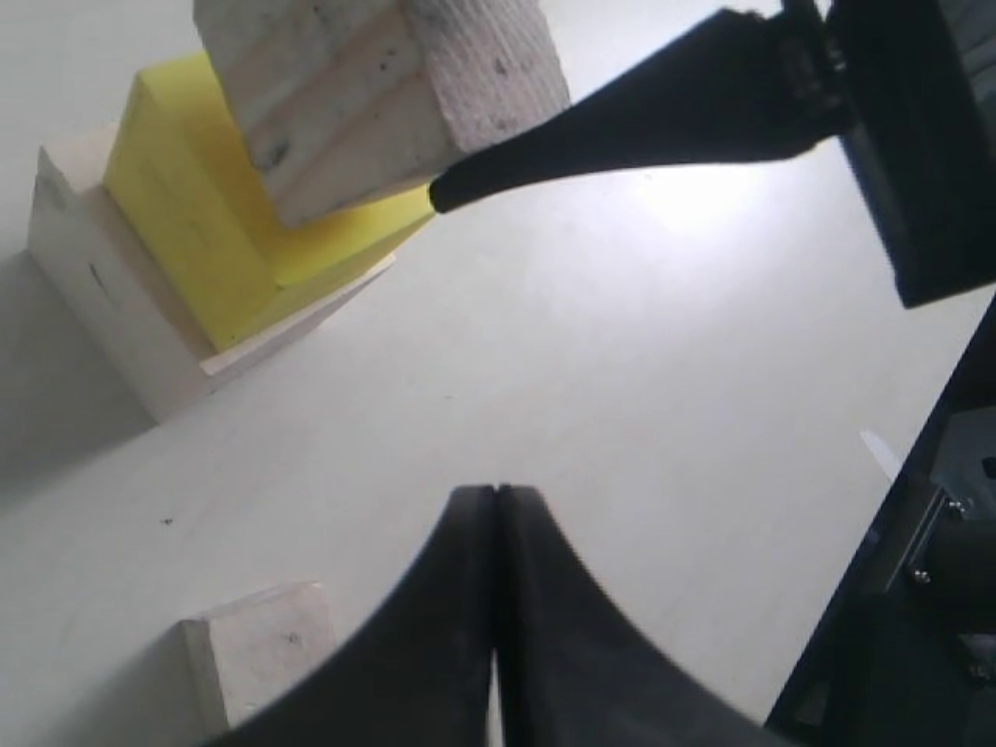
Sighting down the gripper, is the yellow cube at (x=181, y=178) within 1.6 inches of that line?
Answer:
No
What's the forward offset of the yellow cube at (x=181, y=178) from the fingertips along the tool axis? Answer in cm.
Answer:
8.9 centimetres along the approach axis.
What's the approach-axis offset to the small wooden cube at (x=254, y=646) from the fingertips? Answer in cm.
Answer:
9.8 centimetres ahead.
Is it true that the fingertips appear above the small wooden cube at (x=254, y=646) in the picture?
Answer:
Yes.
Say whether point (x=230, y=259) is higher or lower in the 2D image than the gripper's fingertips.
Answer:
In the 2D image, point (x=230, y=259) appears higher than the gripper's fingertips.
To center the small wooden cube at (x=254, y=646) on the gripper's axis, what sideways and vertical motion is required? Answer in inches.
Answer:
Shift 3.1 inches left and 4.3 inches down.
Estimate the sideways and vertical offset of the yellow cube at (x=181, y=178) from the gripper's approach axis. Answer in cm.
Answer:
Move the gripper 7.8 centimetres left and 4.2 centimetres up.
